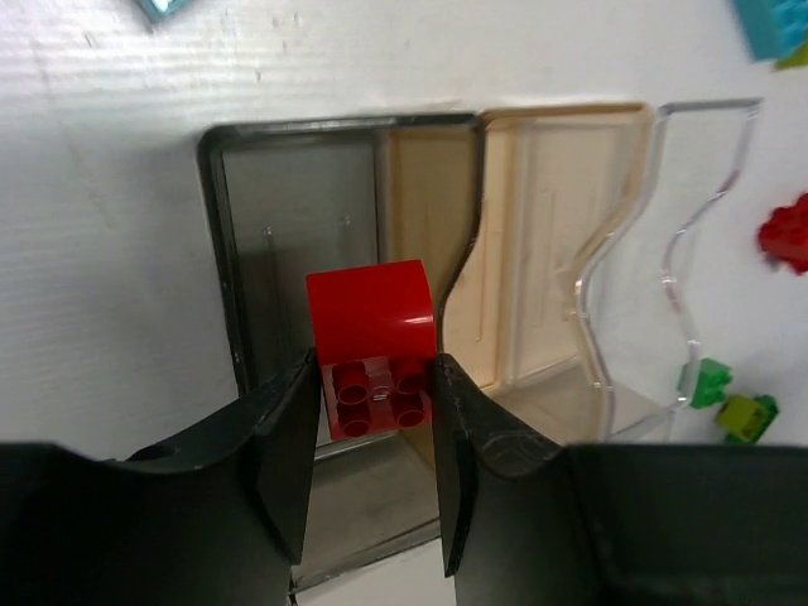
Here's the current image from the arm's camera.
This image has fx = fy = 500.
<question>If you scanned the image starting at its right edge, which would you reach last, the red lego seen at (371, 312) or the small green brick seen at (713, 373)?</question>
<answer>The red lego.</answer>
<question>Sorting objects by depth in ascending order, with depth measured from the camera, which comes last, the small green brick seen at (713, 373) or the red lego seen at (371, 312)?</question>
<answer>The small green brick.</answer>
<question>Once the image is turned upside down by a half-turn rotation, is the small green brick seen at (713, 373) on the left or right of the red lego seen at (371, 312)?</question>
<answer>Left.</answer>
